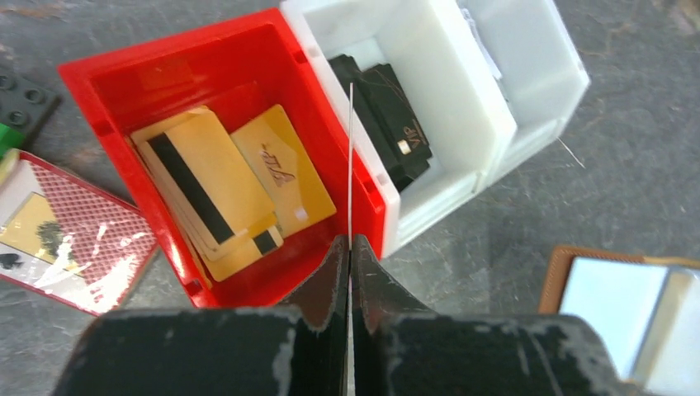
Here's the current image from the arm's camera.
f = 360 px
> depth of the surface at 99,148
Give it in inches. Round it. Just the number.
9
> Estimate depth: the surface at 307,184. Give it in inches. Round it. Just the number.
10
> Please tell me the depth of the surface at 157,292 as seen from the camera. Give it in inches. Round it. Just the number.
9
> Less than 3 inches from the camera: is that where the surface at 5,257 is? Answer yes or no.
No
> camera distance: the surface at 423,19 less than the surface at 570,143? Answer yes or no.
Yes
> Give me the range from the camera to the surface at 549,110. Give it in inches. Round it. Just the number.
14
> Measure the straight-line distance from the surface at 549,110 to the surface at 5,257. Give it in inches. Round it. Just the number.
17
